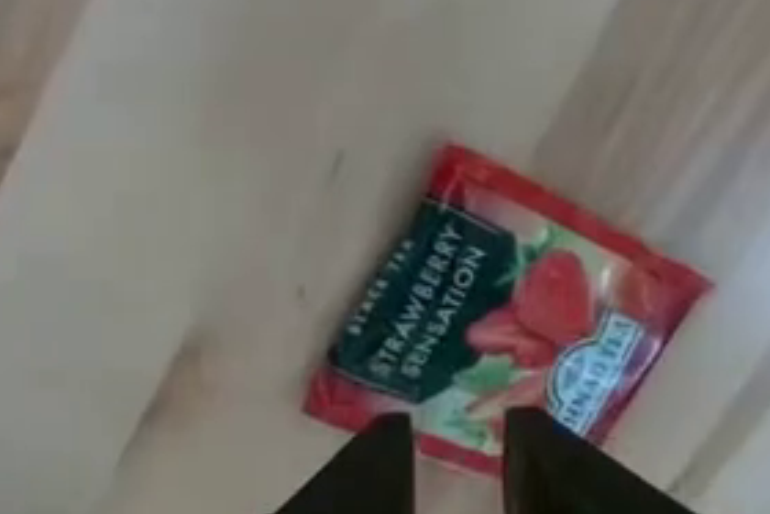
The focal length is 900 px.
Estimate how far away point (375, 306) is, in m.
0.189
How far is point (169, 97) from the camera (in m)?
0.162
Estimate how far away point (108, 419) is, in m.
0.185
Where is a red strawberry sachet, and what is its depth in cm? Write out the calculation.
Position in the image: (521, 309)
Opposite edges: (439, 458), (580, 210)
Size in the image = sqrt((580 - 439)^2 + (458 - 210)^2) = 285 px
Actual size: about 6.6 cm
Distance = focal length * actual size / size in the image = 900 * 6.6 / 285 = 20.8 cm
